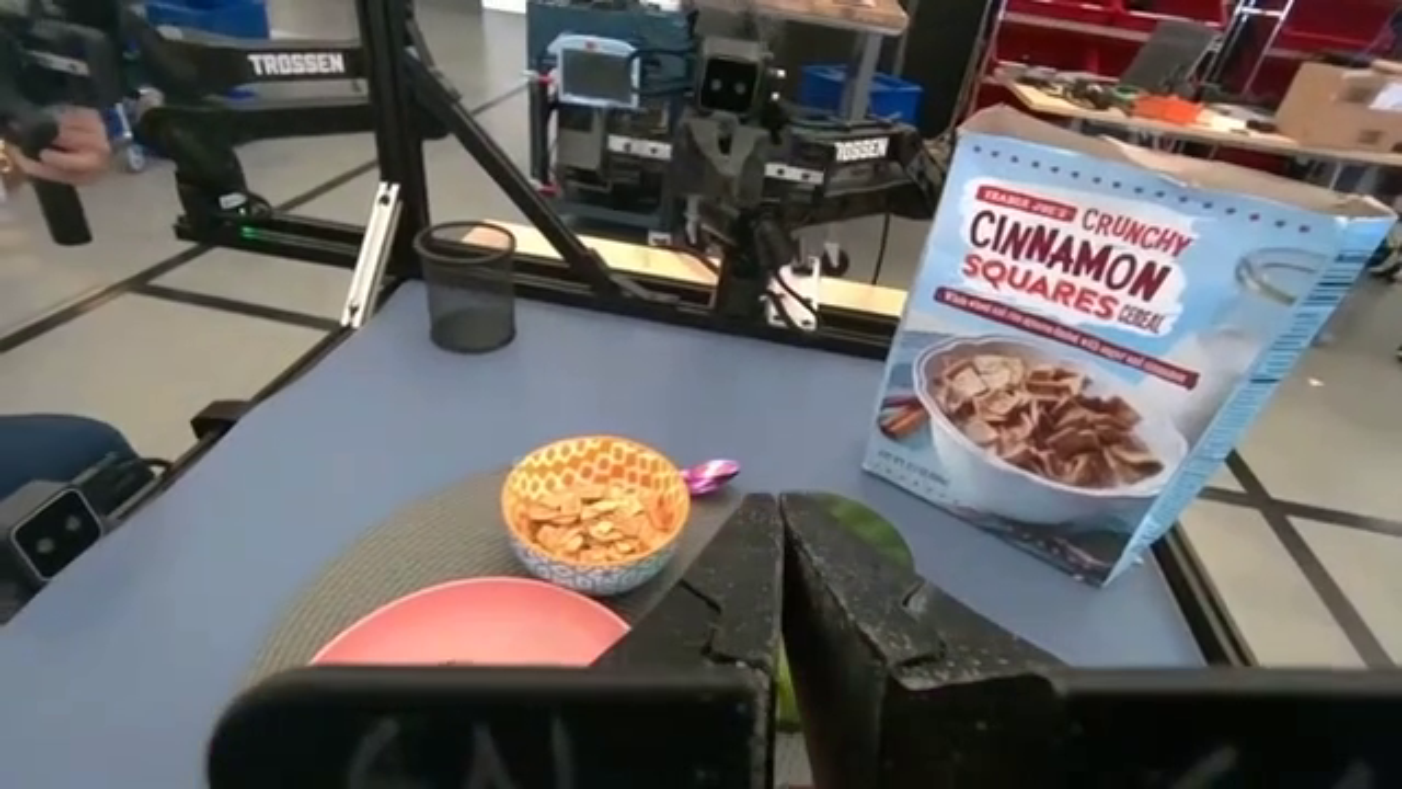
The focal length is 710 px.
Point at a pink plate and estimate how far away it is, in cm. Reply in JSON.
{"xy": [478, 621], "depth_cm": 40.9}
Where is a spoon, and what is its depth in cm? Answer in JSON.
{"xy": [708, 474], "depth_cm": 54.1}
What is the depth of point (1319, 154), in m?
2.477
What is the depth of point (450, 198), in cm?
258.6
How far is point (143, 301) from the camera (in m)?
2.283
